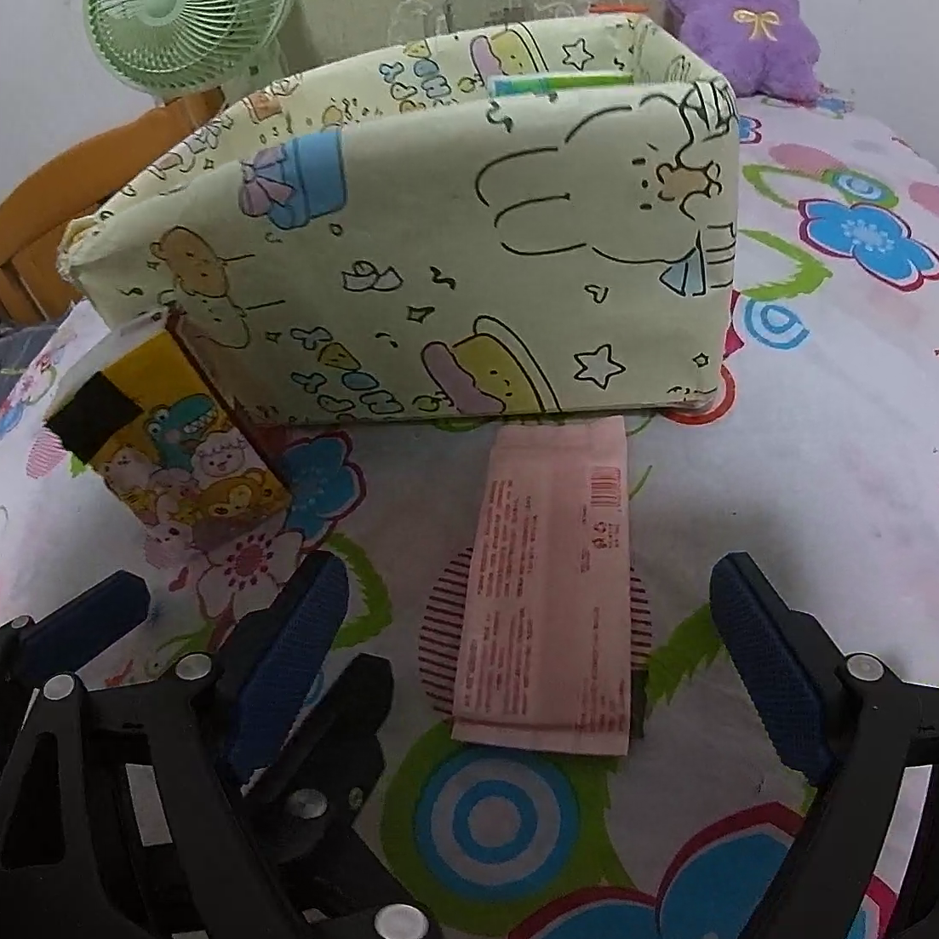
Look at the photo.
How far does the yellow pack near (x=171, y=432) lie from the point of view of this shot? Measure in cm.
12.0cm
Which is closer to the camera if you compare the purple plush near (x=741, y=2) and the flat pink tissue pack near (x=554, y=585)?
The flat pink tissue pack
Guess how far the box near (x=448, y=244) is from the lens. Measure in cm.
11.3cm
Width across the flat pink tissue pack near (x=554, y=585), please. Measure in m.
0.038m
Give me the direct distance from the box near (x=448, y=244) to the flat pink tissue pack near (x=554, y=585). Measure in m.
0.082m
